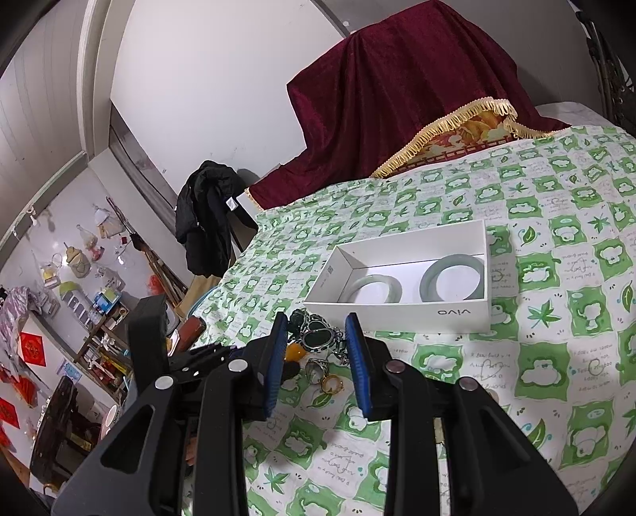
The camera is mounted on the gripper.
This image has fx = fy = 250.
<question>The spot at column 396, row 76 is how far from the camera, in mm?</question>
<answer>It's 326 millimeters away.</answer>
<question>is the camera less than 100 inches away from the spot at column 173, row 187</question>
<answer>Yes</answer>
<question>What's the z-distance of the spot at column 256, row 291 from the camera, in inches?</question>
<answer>About 17.7 inches.</answer>
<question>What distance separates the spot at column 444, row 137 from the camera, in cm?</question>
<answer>About 38.5 centimeters.</answer>
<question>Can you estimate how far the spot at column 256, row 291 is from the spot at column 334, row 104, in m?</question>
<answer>Roughly 0.404 meters in a straight line.</answer>
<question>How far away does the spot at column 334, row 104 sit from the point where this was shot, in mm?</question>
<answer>It's about 422 millimeters away.</answer>
